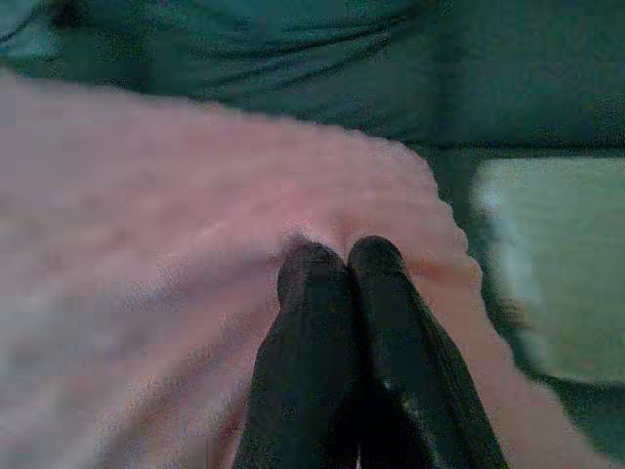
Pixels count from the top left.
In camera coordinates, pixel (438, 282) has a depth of 12.9 centimetres.
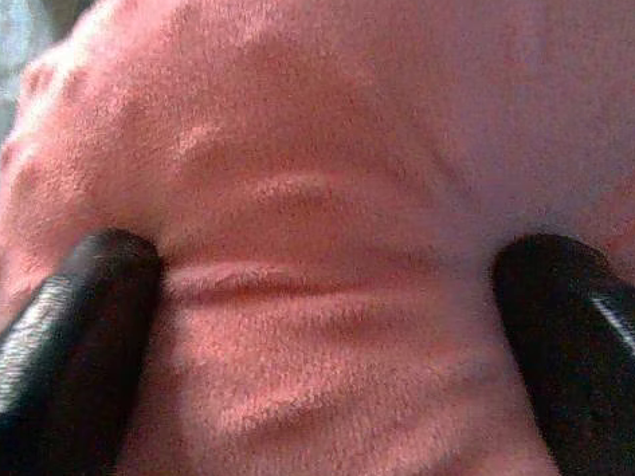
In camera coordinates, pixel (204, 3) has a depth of 9.3 centimetres.
